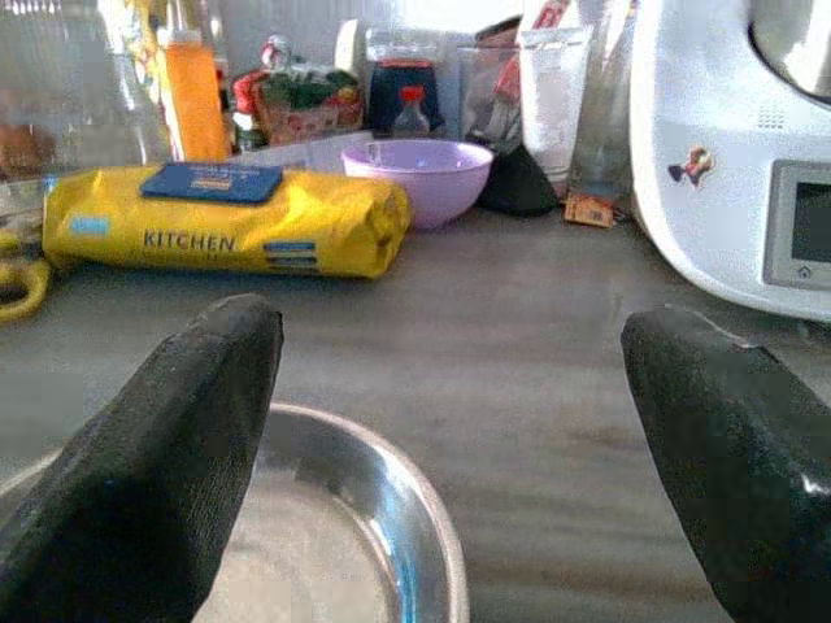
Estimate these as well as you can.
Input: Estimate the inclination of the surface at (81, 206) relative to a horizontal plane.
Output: 29 deg
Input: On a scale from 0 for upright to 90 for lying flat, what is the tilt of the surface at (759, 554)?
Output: 5 deg
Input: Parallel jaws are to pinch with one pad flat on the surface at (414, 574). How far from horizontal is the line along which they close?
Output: 36 deg
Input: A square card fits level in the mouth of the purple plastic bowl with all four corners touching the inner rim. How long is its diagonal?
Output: 13.3 cm
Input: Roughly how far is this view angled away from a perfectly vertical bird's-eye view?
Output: 61 deg
